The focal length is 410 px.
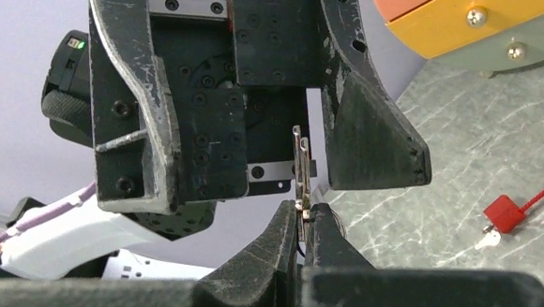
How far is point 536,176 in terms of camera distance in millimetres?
421

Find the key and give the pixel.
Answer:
(299, 167)

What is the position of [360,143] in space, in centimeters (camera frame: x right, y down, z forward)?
(3.5, -0.4, 15.6)

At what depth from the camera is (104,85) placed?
0.544ft

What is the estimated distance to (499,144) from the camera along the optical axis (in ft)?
1.58

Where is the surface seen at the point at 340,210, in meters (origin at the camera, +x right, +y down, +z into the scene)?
(0.124, 0.103, 0.727)

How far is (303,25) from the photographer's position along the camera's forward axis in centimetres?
19.9

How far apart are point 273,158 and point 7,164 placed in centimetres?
64.6

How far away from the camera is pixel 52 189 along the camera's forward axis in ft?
2.39

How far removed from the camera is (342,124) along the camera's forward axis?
170mm

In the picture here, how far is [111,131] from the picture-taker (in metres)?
0.16

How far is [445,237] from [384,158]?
1.364 feet

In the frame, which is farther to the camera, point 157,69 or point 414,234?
point 414,234

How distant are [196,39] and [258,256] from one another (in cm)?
13.1

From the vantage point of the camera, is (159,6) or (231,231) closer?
(159,6)

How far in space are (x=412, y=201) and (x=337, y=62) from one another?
1.500 ft

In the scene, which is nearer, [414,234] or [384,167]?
[384,167]

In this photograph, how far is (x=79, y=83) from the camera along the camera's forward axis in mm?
240
